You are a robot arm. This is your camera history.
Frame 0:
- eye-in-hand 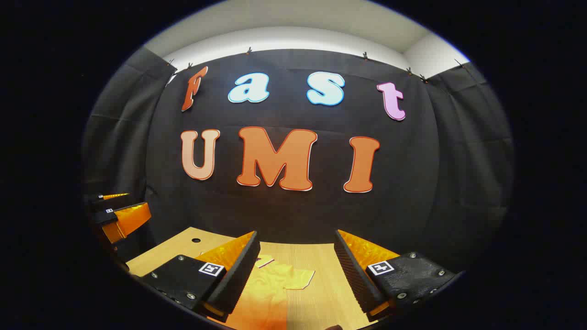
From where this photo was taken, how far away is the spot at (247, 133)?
0.651 metres.
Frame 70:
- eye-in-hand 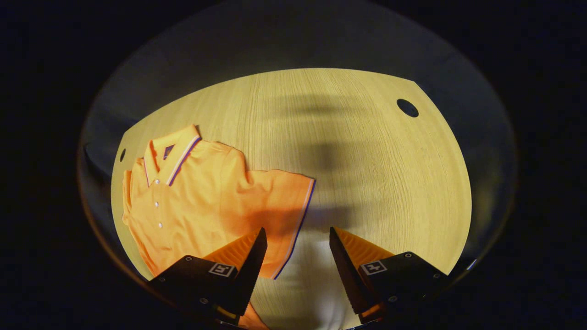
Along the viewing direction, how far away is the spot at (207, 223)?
0.161 metres.
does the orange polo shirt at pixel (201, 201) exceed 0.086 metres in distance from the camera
Yes.
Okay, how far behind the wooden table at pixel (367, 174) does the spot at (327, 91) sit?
0.057 metres.
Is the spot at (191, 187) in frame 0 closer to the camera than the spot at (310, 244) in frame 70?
No.
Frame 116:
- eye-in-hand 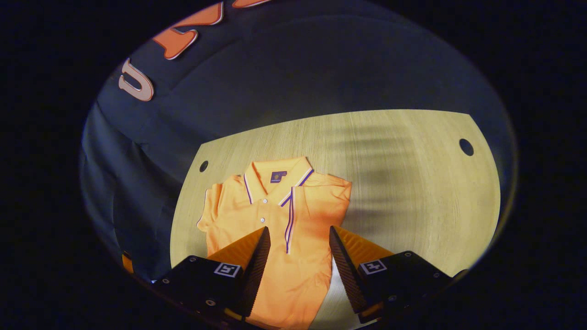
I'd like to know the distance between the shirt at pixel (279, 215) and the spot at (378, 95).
0.380 metres.
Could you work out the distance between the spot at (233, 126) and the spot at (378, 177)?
0.472 metres.
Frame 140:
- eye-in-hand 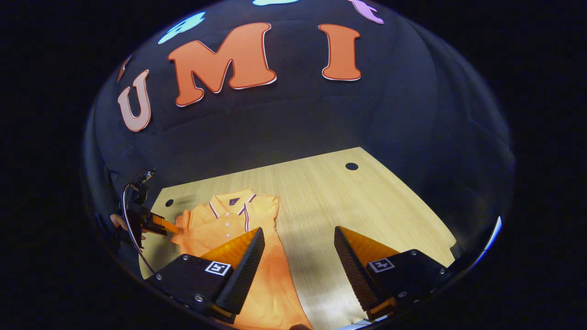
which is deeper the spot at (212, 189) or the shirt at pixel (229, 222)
The spot at (212, 189).
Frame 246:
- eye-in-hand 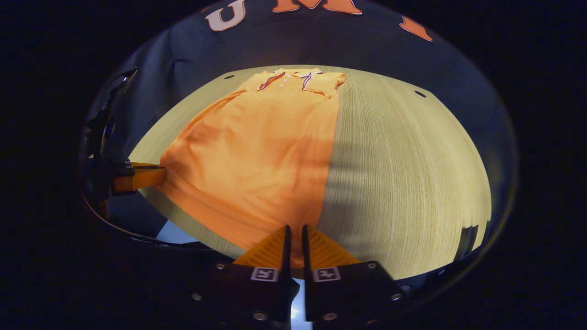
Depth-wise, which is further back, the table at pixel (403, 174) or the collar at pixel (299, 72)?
The collar.
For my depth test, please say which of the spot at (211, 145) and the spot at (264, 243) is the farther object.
The spot at (211, 145).
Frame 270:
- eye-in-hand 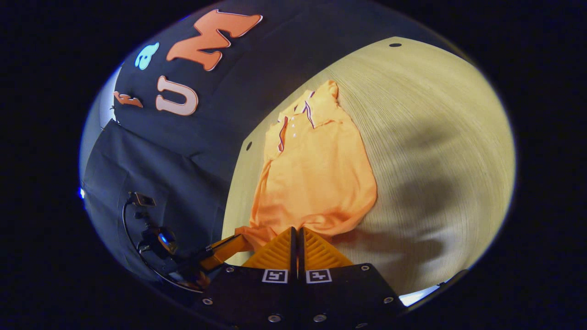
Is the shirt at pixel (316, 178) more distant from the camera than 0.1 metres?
Yes.
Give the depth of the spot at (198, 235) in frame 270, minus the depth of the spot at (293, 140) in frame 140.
0.296 metres.
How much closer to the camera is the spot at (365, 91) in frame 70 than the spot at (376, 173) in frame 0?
0.441 metres.
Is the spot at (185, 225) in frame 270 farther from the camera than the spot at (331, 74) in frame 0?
Yes.
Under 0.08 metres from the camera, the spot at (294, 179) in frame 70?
No.
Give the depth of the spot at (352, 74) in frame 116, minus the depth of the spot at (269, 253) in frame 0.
-0.374 metres.
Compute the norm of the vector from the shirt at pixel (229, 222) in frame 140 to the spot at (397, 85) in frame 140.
0.882 metres.
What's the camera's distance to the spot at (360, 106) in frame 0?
0.643 metres.
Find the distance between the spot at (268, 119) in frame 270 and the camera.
0.687 metres.
